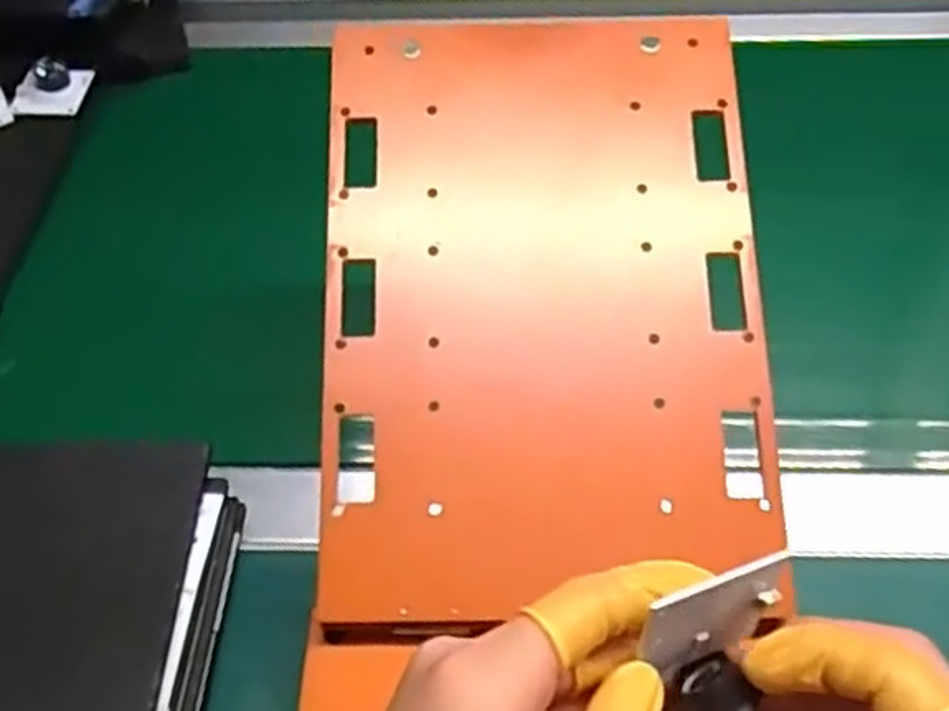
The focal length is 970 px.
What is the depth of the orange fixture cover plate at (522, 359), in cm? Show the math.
Opposite edges: (503, 23), (503, 619)
Physical size ≈ 22.0 cm
Apparent size = 619 - 23 = 596 px
Depth = focal length × physical size / apparent size = 970 × 22.0 / 596 = 35.8 cm
